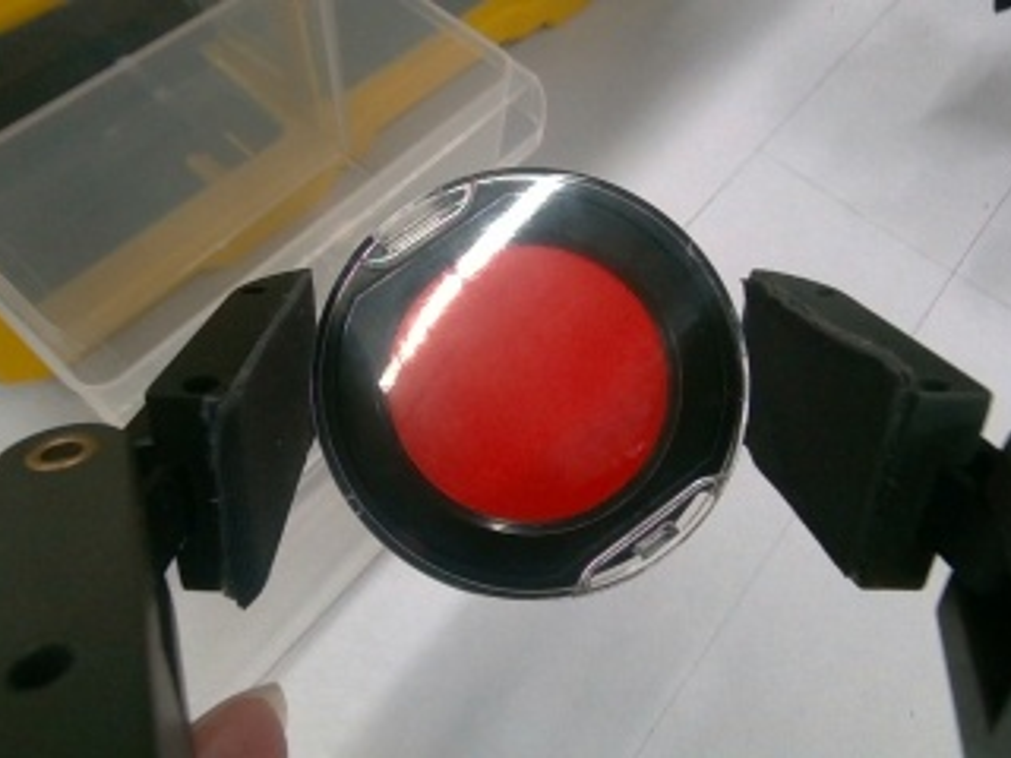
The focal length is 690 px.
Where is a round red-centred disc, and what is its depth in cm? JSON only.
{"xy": [526, 371], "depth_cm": 9.0}
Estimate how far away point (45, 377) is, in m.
0.23
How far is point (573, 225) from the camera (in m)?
0.09
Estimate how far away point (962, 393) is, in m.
0.07
